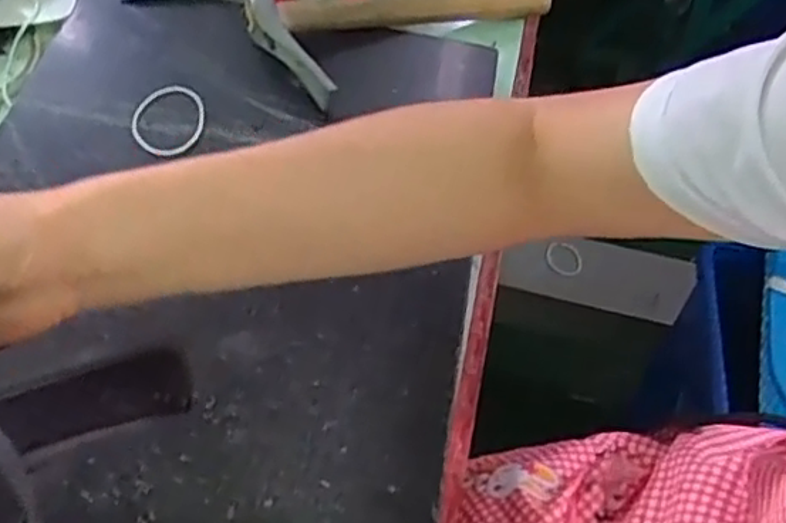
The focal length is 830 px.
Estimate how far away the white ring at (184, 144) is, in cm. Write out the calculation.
Opposite edges: (130, 121), (205, 121)
Actual size ≈ 4.8 cm
Size in pixels = 205 - 130 = 75 px
Distance from the camera = focal length × actual size / size in pixels = 830 × 4.8 / 75 = 53.1 cm
